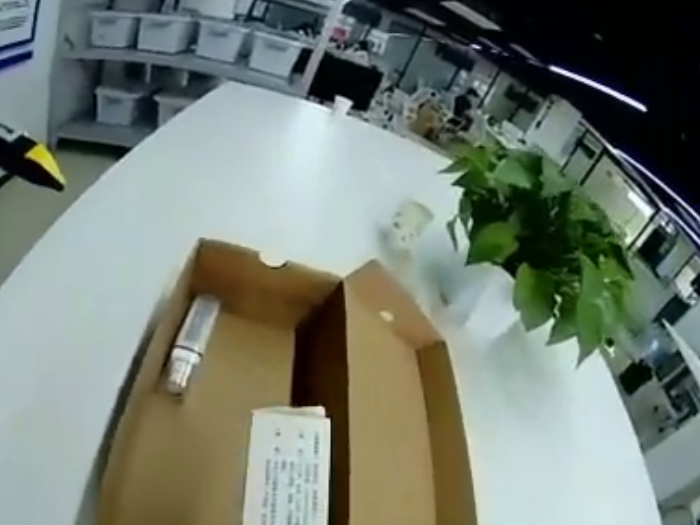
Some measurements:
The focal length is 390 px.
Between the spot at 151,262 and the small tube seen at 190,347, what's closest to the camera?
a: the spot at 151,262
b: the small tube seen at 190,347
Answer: b
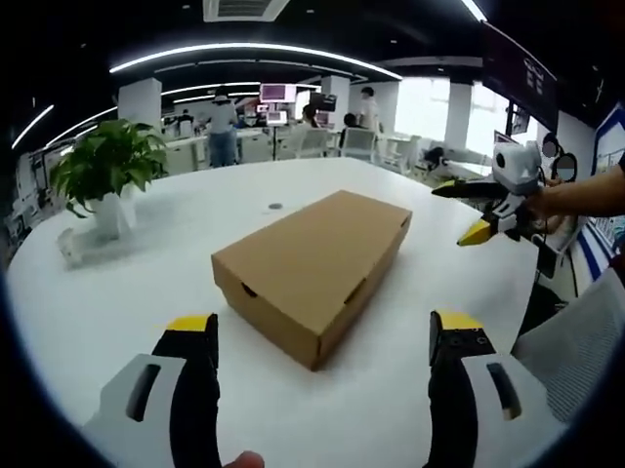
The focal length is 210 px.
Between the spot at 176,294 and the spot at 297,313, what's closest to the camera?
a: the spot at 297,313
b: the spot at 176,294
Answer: a
